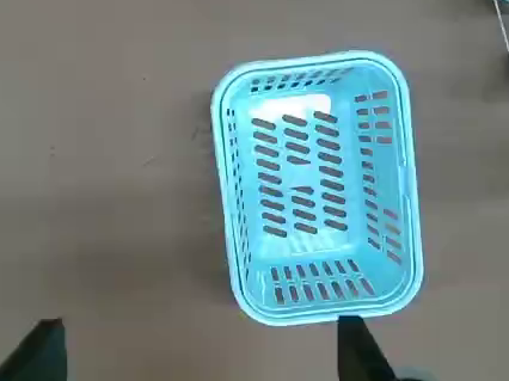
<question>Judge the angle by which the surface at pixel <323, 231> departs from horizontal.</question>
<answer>2 deg</answer>
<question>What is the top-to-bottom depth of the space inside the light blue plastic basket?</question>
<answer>15.3 centimetres</answer>
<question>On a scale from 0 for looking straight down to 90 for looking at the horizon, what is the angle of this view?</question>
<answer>8 deg</answer>
